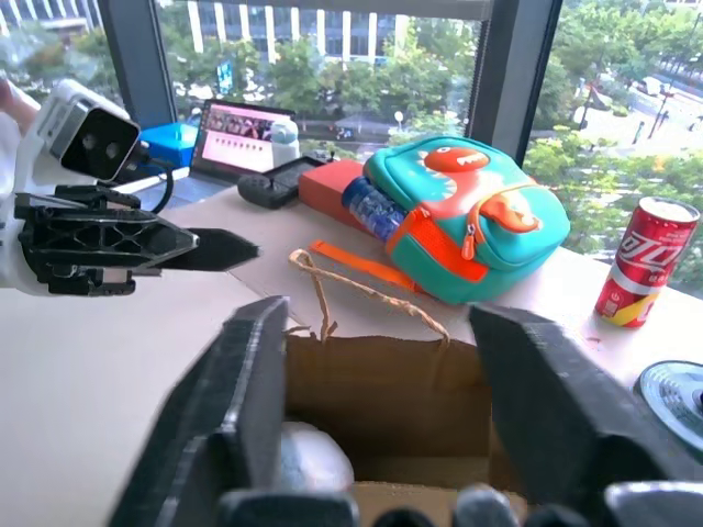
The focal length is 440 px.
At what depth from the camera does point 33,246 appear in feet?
0.707

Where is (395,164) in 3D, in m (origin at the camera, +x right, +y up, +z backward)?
(0.066, 0.131, -0.571)

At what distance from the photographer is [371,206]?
0.548 meters

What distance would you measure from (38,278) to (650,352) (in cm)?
54.1

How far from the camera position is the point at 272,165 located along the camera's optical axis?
3.222ft

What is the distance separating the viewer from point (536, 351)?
0.074 metres

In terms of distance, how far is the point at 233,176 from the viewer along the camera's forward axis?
40.94 inches

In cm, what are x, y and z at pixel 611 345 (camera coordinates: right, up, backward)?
(28.5, -8.8, -46.3)

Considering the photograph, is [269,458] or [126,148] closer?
[269,458]

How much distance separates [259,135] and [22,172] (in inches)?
31.10

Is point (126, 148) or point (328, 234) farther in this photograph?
point (328, 234)

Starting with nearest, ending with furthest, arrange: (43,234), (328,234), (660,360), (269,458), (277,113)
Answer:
(269,458), (43,234), (660,360), (328,234), (277,113)

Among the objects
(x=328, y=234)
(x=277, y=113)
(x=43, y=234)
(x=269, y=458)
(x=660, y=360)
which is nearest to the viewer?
(x=269, y=458)

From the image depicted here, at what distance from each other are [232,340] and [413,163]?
0.536m

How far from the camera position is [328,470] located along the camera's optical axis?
0.891ft

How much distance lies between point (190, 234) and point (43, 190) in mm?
101

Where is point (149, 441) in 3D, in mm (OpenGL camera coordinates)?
(-29, -26, -63)

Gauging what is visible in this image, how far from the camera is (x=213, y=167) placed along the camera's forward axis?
1.076 m

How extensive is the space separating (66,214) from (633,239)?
1.616 ft

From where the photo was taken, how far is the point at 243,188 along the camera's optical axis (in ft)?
2.411

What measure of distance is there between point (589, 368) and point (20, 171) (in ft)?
1.012

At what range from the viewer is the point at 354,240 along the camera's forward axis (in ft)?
2.095

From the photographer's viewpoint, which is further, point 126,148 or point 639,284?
point 639,284
